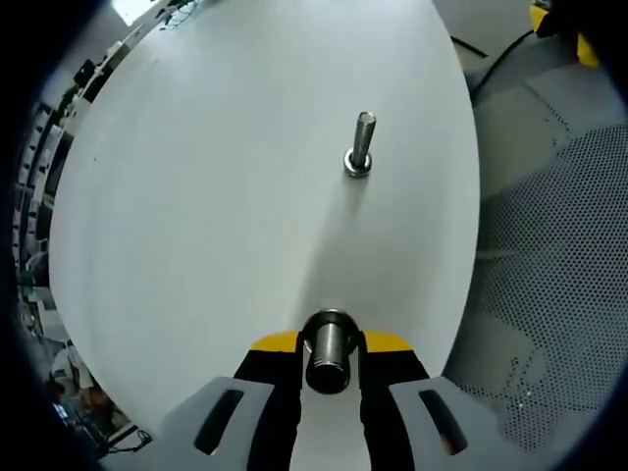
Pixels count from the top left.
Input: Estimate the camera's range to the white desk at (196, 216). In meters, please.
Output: about 0.156 meters
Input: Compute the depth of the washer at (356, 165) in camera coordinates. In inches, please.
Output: about 5.4 inches
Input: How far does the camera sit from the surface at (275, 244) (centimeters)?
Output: about 15.1 centimeters
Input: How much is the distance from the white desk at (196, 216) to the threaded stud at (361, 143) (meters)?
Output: about 0.146 meters
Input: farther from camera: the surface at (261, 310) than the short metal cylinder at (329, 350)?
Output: yes
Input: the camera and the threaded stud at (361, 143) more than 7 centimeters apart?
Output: yes
